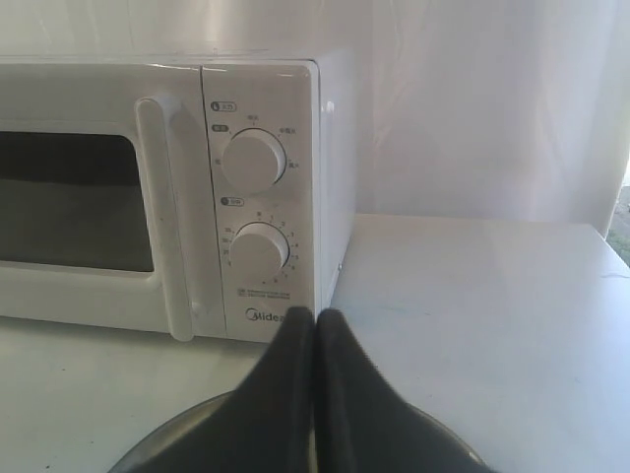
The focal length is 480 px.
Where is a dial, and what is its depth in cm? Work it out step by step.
Pixel: (253, 161)
Opposite edges: (229, 182), (277, 139)
Apparent span = sqrt((277 - 229)**2 + (182 - 139)**2) = 64 px
Physical span ~ 4.5 cm
Distance = focal length * physical span / apparent span = 480 * 4.5 / 64 = 33.8 cm
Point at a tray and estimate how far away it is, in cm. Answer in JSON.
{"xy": [162, 438], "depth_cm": 32.8}
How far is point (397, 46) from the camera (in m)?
0.592
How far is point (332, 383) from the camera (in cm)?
8.5
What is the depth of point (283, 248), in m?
0.348
